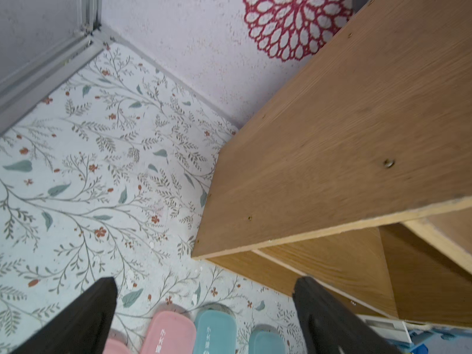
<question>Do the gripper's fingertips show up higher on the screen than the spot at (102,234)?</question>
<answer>No</answer>
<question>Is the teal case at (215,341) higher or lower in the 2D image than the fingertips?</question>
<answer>Lower</answer>
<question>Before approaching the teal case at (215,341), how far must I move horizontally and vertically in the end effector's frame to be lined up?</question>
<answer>Right 0.008 m, down 0.277 m</answer>
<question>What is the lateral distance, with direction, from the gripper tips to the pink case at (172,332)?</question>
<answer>Left 0.057 m</answer>
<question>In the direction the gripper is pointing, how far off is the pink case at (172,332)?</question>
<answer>0.101 m</answer>
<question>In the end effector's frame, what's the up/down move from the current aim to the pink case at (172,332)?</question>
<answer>Down 0.240 m</answer>
